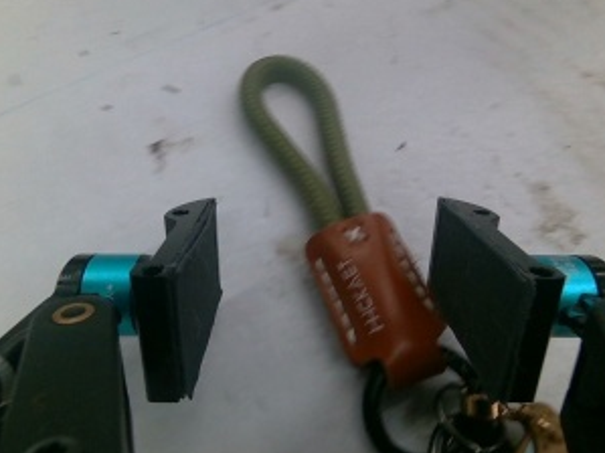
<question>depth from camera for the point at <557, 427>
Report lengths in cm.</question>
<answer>The point at <557, 427> sits about 8.9 cm away.</answer>
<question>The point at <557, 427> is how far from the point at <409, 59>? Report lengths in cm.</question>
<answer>Somewhere around 12.1 cm.</answer>
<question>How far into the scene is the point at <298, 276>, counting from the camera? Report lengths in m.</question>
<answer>Looks like 0.115 m.</answer>
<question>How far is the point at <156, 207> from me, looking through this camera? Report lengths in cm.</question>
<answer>About 12.2 cm.</answer>
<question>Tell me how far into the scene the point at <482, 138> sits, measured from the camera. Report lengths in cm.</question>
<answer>Somewhere near 14.0 cm.</answer>
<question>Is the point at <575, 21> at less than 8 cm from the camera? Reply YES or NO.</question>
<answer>NO.</answer>
